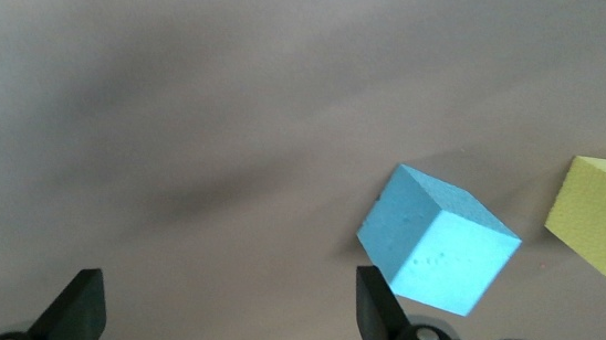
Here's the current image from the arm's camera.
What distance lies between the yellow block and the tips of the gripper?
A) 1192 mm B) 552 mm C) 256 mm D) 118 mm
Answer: C
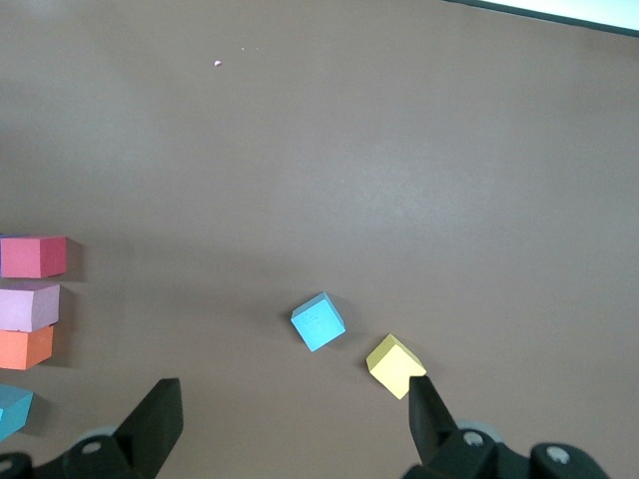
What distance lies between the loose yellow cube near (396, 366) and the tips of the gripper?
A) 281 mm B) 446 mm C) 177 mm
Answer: B
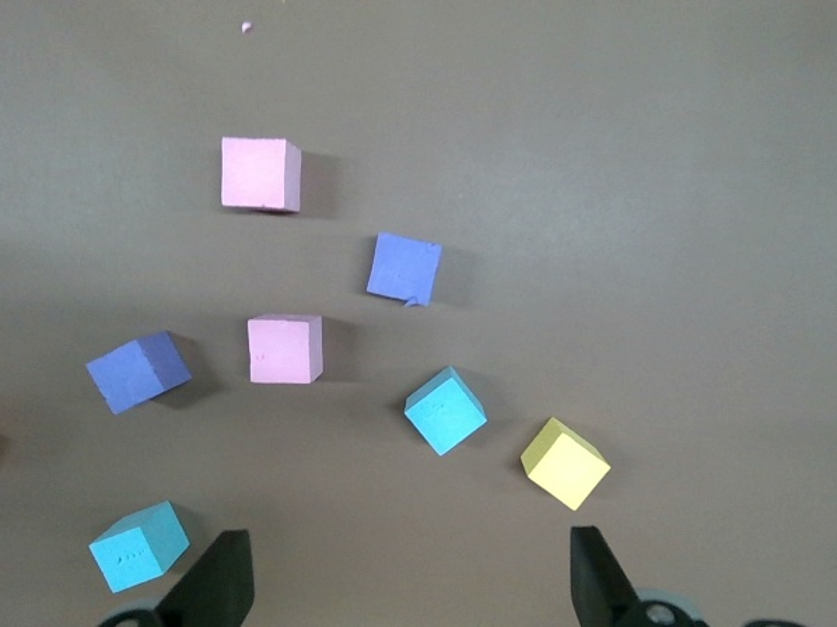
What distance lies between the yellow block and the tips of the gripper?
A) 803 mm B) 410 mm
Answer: B
